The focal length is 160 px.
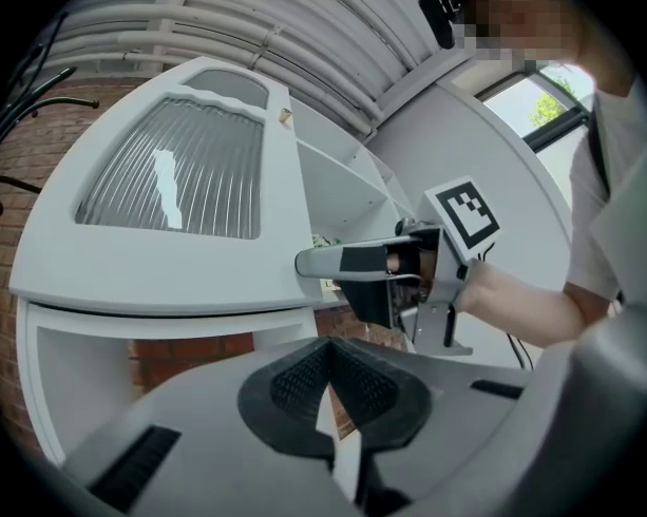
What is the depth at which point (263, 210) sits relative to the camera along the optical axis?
0.157m

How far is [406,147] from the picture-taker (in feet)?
3.439

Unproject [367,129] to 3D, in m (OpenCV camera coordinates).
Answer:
(0.362, -1.073, 1.076)

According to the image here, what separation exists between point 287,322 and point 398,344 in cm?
84.4

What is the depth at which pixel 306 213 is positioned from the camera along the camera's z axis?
7.59 inches

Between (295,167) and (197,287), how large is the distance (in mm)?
200

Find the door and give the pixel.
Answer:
(169, 199)

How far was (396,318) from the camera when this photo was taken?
6.34 inches

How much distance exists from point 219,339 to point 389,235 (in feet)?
1.913

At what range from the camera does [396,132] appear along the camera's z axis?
1120 millimetres

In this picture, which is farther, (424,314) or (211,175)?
(211,175)

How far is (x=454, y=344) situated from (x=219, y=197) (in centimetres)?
27.2

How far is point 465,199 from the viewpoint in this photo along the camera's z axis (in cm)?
10.2

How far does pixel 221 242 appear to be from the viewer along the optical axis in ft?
0.399

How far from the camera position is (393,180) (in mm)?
813

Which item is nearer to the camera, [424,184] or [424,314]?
[424,314]

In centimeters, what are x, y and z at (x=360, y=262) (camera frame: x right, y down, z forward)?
(3.0, 0.3, 12.6)

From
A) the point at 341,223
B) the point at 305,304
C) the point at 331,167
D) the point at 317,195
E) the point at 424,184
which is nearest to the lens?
the point at 305,304
